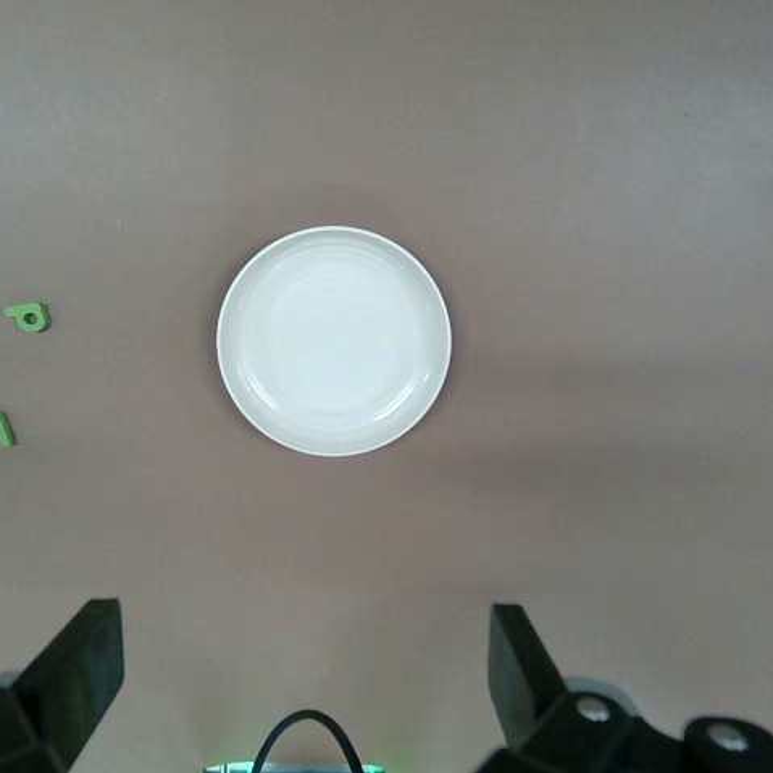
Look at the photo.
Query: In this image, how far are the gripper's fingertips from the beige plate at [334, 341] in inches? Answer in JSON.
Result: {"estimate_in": 15.8}
